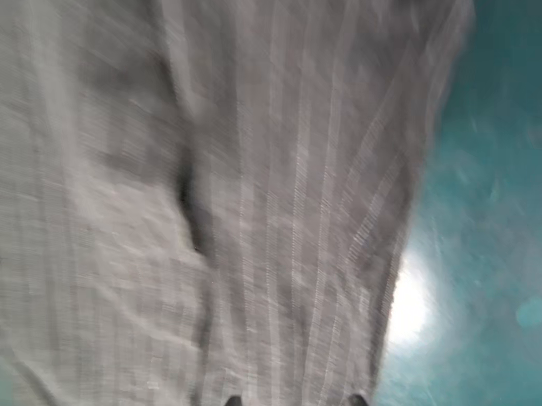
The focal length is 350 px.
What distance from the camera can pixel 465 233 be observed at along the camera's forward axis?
0.460 ft

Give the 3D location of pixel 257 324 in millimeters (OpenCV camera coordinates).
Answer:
(-6, 57, 171)

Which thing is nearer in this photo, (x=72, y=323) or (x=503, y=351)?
(x=503, y=351)

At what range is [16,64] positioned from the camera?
164mm

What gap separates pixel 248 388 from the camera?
0.19 metres

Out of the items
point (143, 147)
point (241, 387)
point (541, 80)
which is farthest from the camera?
point (241, 387)

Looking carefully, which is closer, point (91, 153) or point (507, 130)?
point (507, 130)

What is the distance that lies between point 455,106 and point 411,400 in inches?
5.55

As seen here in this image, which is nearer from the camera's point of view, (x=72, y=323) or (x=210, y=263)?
(x=210, y=263)

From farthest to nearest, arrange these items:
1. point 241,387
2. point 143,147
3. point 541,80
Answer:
point 241,387
point 143,147
point 541,80

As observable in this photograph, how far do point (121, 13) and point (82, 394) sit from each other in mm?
215

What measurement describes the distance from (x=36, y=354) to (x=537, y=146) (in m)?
0.28

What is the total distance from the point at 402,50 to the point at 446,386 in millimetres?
150

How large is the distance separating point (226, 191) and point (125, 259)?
6.6cm

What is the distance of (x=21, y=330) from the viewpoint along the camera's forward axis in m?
0.22

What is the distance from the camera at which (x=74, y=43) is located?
5.82 inches

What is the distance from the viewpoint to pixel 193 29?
0.13m

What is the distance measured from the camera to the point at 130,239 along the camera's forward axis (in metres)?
0.17

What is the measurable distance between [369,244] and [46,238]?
0.17 m

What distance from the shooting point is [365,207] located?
0.476 feet

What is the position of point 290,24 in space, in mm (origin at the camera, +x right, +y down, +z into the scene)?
(7, -59, 126)

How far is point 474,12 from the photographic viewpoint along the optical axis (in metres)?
0.12

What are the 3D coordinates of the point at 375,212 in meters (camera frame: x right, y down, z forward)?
(0.044, 0.004, 0.145)
